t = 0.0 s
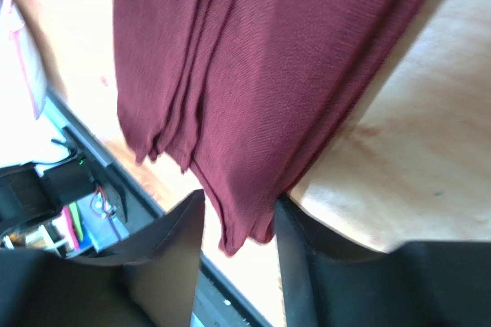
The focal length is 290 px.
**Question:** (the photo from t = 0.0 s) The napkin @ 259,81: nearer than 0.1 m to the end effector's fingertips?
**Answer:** yep

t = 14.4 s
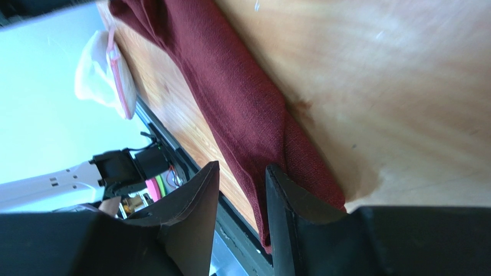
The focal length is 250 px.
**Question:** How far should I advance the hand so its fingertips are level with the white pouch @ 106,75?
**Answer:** 0.319 m

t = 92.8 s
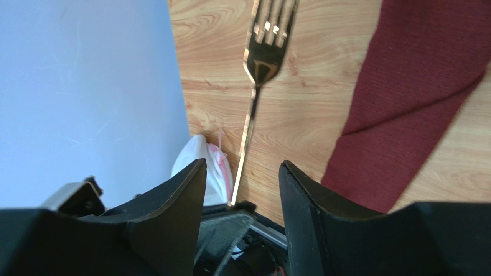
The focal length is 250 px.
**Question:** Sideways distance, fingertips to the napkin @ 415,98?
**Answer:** right: 0.159 m

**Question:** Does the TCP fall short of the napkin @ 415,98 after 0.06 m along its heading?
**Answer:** yep

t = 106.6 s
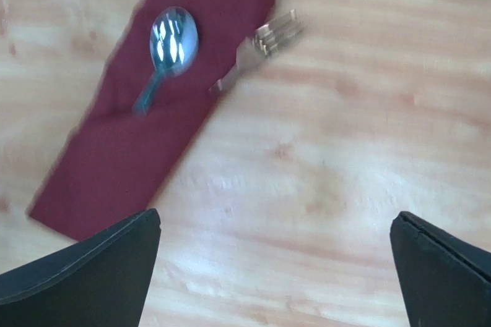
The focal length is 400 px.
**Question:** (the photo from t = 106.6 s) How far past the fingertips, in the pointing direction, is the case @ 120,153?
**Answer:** 0.138 m

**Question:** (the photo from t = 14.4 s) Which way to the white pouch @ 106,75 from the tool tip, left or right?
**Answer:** left

